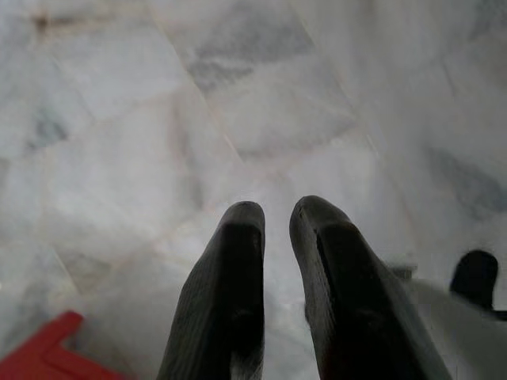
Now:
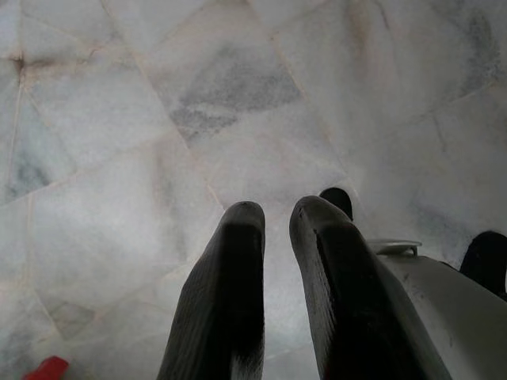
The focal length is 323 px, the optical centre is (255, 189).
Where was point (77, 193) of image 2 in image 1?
[94, 146]
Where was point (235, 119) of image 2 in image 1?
[250, 70]
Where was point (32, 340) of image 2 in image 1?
[49, 294]
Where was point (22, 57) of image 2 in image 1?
[44, 16]
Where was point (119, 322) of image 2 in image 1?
[134, 274]
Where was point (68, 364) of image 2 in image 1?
[83, 319]
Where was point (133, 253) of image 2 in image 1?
[149, 204]
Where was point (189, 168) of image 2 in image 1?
[205, 118]
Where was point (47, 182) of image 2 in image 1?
[65, 136]
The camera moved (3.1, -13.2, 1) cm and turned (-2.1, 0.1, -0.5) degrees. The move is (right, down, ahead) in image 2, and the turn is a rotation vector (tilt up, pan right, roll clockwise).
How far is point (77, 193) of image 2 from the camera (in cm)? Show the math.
Match in image 1: (94, 146)
Lens distortion: small
Without the rotation = (94, 146) rotated by (2.1, -0.1, 0.5) degrees = (93, 132)
Parallax in y = 132 - 193 = -61 px
Pixels from centre = 132 - 189 = -57 px
Depth = (focal length × move down - pixels from centre × move ahead) / parallax = (323 × (-13.2) - (-57) × 1) / (-61) = (-4263.6 - (-57)) / (-61) = -4206.6 / (-61) = 69.0 cm
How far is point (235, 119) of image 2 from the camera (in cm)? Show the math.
Match in image 1: (250, 70)
Lens distortion: small
Without the rotation = (250, 70) rotated by (2.1, -0.1, 0.5) degrees = (250, 56)
Parallax in y = 56 - 119 = -63 px
Pixels from centre = 56 - 189 = -133 px
Depth = (focal length × move down - pixels from centre × move ahead) / parallax = (323 × (-13.2) - (-133) × 1) / (-63) = (-4263.6 - (-133)) / (-63) = -4130.6 / (-63) = 65.6 cm
